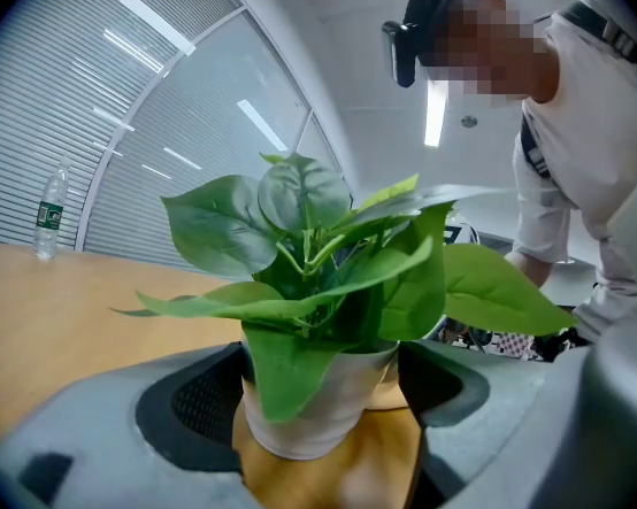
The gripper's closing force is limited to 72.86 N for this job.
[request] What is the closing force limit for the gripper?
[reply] 72.86 N
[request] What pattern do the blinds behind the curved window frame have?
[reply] They have many thin, parallel horizontal lines.
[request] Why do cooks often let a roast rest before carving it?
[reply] Resting helps the meat hold on to its juices when it is cut.
[request] Does the camera see the point at 357,200 at a greater distance than the point at 454,357?
[reply] yes
[request] Where along the depth axis is the point at 414,396, counting from the camera (centimeters)? Reply in plain English.
[reply] The point at 414,396 sits about 8 cm away.
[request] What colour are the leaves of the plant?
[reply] Green
[request] Give me the range from the camera to the white round flower pot @ 324,411. [centimeters] Reply in plain English.
[reply] The white round flower pot @ 324,411 sits about 8 cm away.
[request] Find the distance between the point at 443,164 and the camera. [centimeters] Reply in plain English.
[reply] Maybe 226 cm.
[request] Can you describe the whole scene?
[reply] A leafy potted plant stands on a wooden-looking table between the jaws of a gripper. A plastic bottle is off to the left, with a curved window and blinds behind it. On the right, a person in light clothing with a blurred face is wearing something dark on their head.
